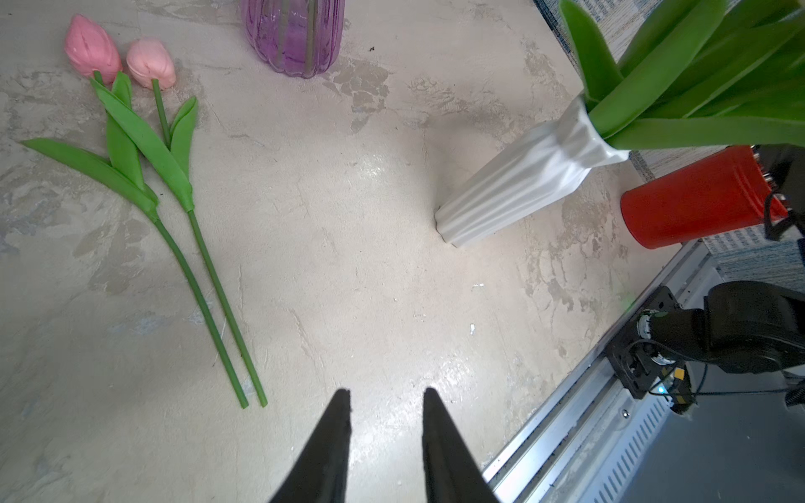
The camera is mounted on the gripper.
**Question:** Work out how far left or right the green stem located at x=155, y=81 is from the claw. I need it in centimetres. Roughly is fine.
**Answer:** The lateral offset of the green stem located at x=155, y=81 from the gripper fingertips is 21cm left.

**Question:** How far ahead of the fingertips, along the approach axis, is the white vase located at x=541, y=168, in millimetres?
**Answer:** The along-axis distance from the fingertips to the white vase located at x=541, y=168 works out to 152mm.

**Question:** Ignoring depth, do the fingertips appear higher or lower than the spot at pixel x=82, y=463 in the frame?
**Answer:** The fingertips are higher in the frame.

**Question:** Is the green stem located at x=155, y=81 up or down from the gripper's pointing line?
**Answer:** In the tool frame, the vertical direction toward the green stem located at x=155, y=81 is up.

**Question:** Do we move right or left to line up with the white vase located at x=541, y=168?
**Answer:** From the hand's current position, the white vase located at x=541, y=168 is to the right.

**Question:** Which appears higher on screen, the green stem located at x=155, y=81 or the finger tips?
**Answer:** In the photo, the green stem located at x=155, y=81 appears higher than the finger tips.

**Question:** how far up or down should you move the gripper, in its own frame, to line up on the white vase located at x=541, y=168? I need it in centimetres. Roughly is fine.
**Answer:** The TCP, moving up or down in the gripper's own frame to center on the white vase located at x=541, y=168, needs to go 4cm up.

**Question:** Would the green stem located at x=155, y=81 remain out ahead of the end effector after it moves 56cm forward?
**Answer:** No

